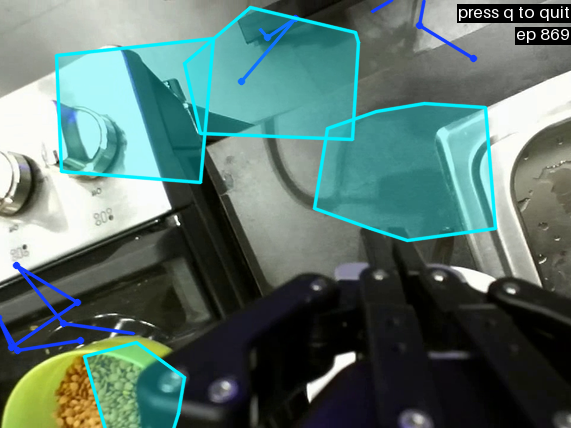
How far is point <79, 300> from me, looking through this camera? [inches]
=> The z-distance from the camera to point <79, 300> is 14.3 inches.
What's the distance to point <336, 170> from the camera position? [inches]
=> In camera coordinates, point <336, 170> has a depth of 14.1 inches.
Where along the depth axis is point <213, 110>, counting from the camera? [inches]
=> Point <213, 110> lies at roughly 51.0 inches from the camera.
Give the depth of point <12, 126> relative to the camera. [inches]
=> The distance from the camera to point <12, 126> comes out to 13.3 inches.
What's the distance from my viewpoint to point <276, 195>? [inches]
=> Measured from the camera, point <276, 195> is 14.4 inches away.
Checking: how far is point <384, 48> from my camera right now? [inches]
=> Seen from the camera, point <384, 48> lies at a depth of 46.9 inches.
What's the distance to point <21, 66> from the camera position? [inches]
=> Point <21, 66> lies at roughly 54.3 inches from the camera.
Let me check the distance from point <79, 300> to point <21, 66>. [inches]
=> The distance separating point <79, 300> and point <21, 66> is roughly 51.5 inches.
